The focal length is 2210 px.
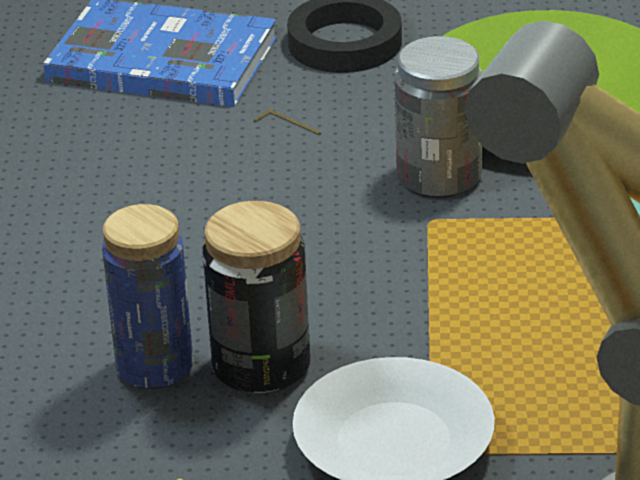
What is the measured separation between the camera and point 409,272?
6.034 feet

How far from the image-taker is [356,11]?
2166 millimetres

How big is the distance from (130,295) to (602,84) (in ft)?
1.951

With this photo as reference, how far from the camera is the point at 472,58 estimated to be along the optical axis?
1.874 meters

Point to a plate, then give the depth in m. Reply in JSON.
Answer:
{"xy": [393, 421], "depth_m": 1.677}

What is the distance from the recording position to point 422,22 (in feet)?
7.128

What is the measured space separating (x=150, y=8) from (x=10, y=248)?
382 millimetres

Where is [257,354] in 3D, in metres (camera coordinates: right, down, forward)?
(-0.048, 0.088, 1.688)

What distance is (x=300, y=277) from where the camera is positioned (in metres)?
1.672

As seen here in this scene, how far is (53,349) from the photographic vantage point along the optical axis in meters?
1.773

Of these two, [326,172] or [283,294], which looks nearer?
[283,294]

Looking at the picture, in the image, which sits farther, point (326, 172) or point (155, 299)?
point (326, 172)

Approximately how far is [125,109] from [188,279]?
278 millimetres

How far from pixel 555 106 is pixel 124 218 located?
436mm

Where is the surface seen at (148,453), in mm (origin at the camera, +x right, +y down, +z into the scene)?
(-129, 161, 1666)

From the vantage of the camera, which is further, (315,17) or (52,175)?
(315,17)

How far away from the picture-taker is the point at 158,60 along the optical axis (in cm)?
209.2

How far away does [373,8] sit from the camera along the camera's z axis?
7.059 ft
